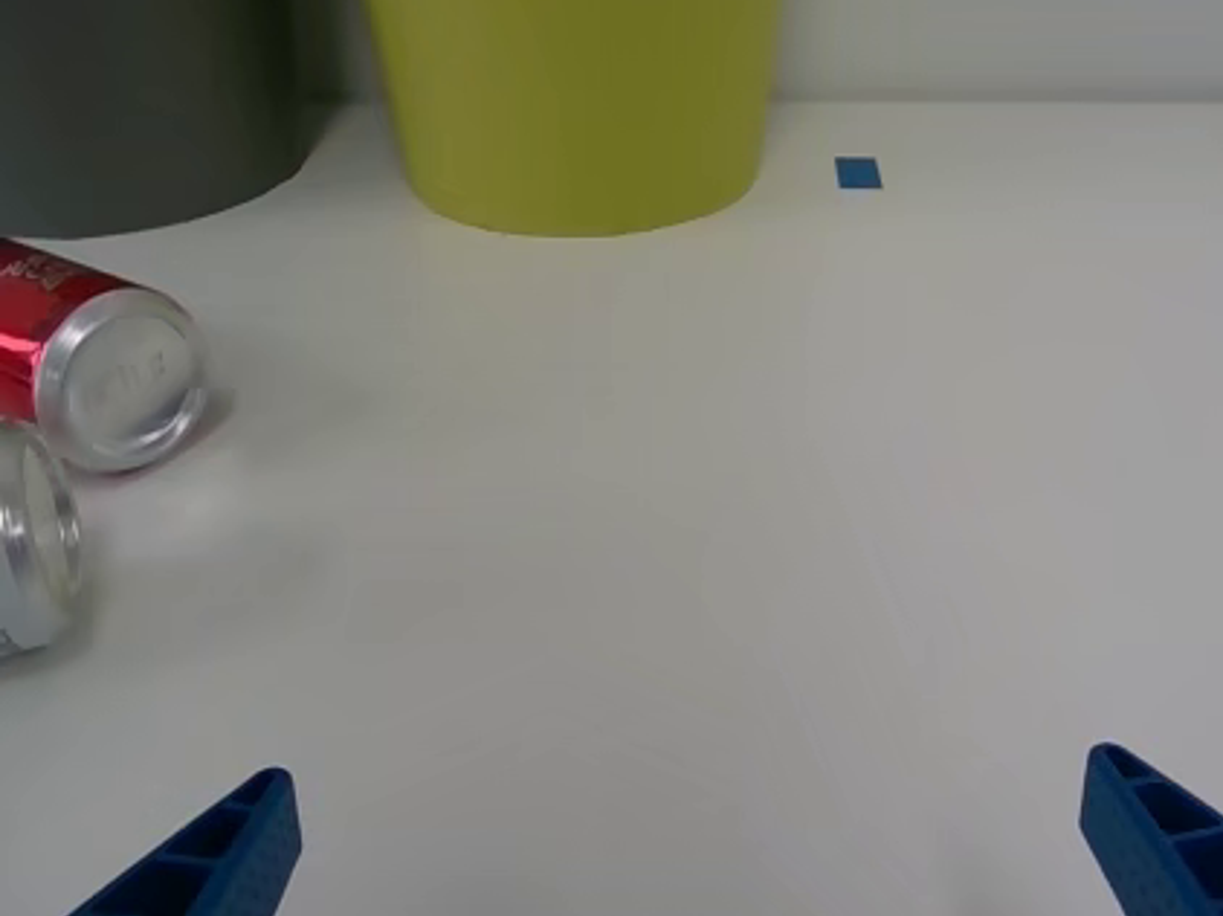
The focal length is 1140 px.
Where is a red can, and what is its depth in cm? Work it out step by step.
Position in the image: (99, 372)
Edges: (58, 447), (118, 280)
Size in the image = sqrt((118 - 58)^2 + (447 - 280)^2) = 177 px
Actual size ≈ 4.7 cm
Distance from the camera = focal length * actual size / size in the image = 1140 * 4.7 / 177 = 30.3 cm
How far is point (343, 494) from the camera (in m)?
0.31
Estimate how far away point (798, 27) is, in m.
0.58
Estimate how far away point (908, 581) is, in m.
0.29
